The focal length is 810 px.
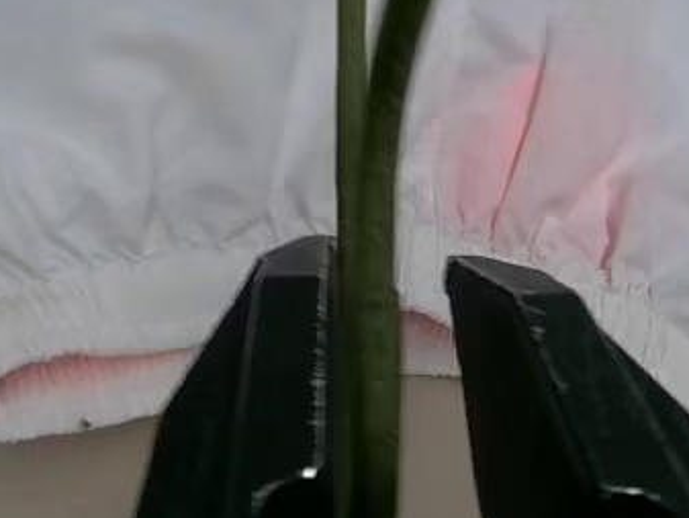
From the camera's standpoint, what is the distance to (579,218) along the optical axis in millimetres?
260

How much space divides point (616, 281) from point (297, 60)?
124 mm

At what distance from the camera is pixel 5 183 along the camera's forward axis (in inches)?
8.26

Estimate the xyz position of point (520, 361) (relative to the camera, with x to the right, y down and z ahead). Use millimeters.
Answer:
(15, 9, 71)

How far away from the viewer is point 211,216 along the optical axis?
0.22 metres

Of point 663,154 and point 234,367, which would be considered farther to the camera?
point 663,154

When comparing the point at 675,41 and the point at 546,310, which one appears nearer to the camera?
the point at 546,310

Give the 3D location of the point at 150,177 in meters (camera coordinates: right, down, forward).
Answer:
(-0.053, -0.023, 0.221)

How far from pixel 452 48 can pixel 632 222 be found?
0.273 ft

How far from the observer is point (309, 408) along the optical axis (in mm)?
63

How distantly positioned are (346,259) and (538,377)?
0.085 ft

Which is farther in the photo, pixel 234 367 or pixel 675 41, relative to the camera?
pixel 675 41

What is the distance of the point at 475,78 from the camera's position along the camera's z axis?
252 mm

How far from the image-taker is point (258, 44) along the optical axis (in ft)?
0.77

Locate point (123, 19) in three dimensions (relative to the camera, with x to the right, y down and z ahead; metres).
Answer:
(-0.062, -0.067, 0.224)

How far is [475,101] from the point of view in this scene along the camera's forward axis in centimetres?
25.1

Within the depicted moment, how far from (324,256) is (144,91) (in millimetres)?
158

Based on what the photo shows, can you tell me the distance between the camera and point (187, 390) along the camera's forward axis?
0.07 metres

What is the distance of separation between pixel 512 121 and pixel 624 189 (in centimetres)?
4.6

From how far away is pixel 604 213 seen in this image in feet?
0.87

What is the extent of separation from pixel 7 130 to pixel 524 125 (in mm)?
152
